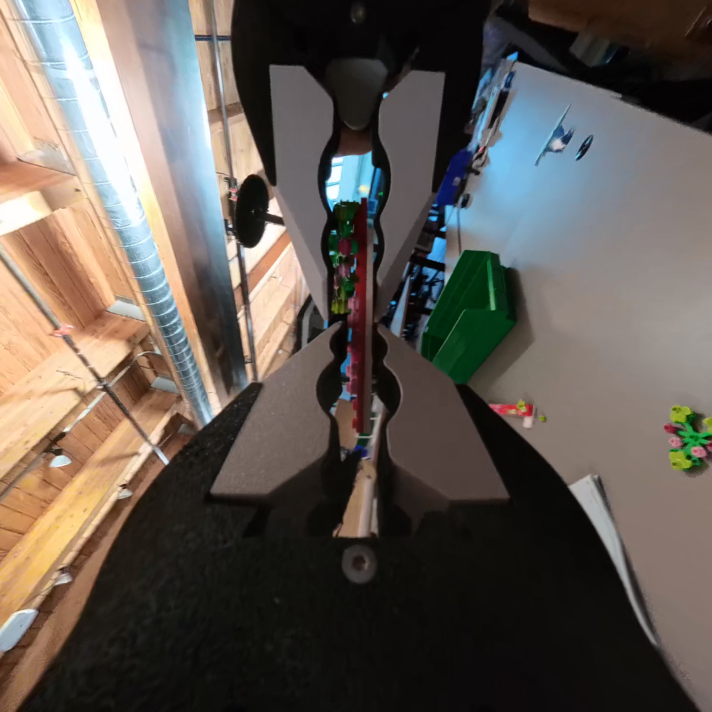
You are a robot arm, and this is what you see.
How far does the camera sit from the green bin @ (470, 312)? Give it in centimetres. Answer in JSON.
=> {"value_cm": 54.0}
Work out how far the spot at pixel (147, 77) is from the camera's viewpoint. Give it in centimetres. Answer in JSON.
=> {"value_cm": 176.9}
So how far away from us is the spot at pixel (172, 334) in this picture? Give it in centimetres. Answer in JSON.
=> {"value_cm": 257.4}
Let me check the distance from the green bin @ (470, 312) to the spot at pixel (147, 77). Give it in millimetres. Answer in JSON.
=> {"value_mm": 2458}
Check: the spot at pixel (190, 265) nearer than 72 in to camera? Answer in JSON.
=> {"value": false}
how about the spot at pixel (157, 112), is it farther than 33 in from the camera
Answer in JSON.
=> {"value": true}
